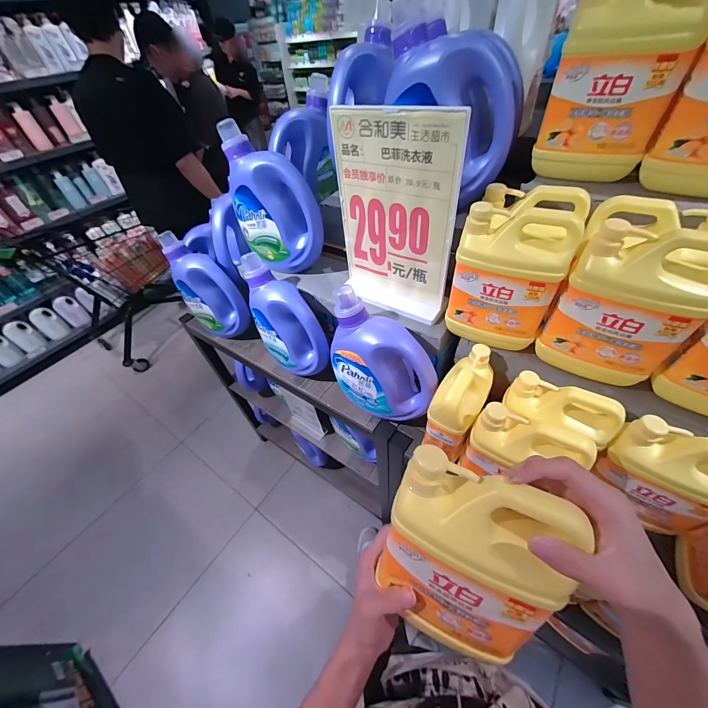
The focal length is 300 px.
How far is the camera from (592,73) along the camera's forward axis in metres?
0.404

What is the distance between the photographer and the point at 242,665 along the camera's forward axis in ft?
3.673

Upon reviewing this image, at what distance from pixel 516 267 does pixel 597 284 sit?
9.6 centimetres

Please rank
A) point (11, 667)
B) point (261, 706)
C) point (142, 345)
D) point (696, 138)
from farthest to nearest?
point (142, 345)
point (261, 706)
point (11, 667)
point (696, 138)

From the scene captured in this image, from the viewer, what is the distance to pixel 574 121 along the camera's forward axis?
44.3 centimetres

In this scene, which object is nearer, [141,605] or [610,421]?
[610,421]

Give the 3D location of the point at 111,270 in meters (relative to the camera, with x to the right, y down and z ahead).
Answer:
(-1.460, -0.502, 1.832)

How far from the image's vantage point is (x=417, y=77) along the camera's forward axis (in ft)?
1.584

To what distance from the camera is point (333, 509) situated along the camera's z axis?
138.6 cm

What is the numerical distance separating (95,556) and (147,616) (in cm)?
45.4

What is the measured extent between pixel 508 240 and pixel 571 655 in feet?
4.403

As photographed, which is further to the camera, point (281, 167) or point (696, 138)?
point (281, 167)

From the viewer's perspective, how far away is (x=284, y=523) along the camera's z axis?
1.398 meters

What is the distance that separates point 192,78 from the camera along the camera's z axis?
1.611 m

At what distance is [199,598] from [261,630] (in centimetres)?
29.3

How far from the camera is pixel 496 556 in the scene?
241 millimetres

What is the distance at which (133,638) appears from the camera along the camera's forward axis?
3.848ft

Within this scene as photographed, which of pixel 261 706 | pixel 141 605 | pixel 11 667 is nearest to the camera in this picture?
pixel 11 667

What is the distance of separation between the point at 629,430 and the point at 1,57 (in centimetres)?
312.2

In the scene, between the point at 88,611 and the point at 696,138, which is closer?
the point at 696,138

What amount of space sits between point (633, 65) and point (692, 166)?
0.488 feet

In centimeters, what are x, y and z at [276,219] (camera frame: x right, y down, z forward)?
(-16.5, -28.7, 64.9)

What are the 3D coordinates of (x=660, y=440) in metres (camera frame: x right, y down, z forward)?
(0.426, 0.121, 0.422)
